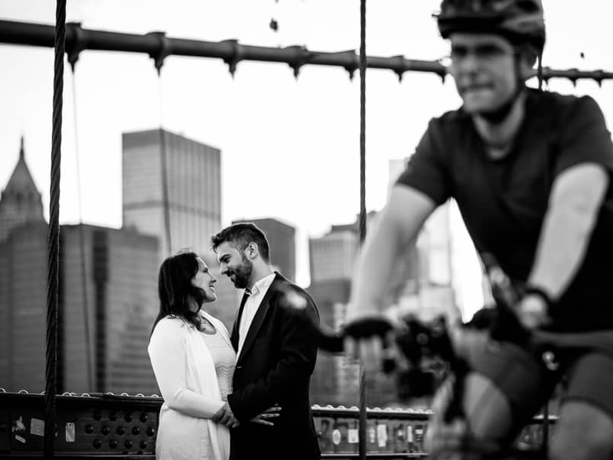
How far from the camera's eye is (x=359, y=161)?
498 centimetres

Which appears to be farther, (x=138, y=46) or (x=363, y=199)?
(x=138, y=46)

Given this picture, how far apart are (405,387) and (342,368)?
85 cm

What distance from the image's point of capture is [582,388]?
1.63m

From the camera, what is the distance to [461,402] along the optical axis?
1.59m

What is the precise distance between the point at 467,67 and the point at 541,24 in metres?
0.17

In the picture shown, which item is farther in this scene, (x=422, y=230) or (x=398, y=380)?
(x=422, y=230)

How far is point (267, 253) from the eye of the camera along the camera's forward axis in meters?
4.70

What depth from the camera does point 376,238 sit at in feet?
6.08

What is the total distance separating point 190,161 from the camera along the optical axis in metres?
36.0

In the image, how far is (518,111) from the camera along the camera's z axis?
1.83 metres

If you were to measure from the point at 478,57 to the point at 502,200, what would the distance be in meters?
0.25

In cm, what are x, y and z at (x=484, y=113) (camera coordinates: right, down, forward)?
(31, -20, 180)

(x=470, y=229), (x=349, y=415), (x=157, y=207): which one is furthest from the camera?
(x=157, y=207)

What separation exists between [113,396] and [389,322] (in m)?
3.67

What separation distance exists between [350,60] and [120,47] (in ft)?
10.8

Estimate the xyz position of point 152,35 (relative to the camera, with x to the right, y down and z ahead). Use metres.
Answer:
(-2.17, -2.74, 14.72)

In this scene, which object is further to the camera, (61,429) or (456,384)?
(61,429)

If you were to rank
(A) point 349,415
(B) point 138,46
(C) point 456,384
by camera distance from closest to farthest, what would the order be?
(C) point 456,384 < (A) point 349,415 < (B) point 138,46

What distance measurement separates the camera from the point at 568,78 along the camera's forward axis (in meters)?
16.1

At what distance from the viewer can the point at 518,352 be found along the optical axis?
1.72 m

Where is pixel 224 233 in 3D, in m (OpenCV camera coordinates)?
(-0.37, 0.01, 4.76)

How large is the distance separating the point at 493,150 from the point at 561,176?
173mm
